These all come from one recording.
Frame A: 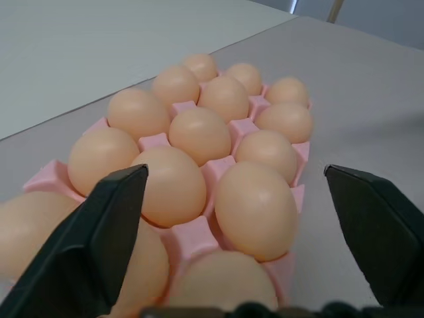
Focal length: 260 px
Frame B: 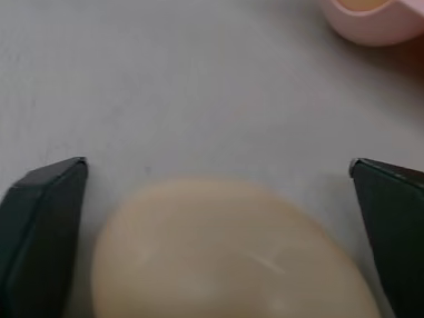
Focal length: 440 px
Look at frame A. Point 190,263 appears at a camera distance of eleven centimetres.
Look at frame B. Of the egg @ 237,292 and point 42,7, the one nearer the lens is the egg @ 237,292.
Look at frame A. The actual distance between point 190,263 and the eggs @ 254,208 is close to four centimetres.
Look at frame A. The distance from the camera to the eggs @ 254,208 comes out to eleven centimetres.
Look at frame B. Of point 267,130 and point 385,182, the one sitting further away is point 267,130.
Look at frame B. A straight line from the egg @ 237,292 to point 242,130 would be five centimetres long.
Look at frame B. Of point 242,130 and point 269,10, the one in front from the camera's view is point 242,130.
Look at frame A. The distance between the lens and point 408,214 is six centimetres.
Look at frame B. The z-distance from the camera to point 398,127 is twelve centimetres.
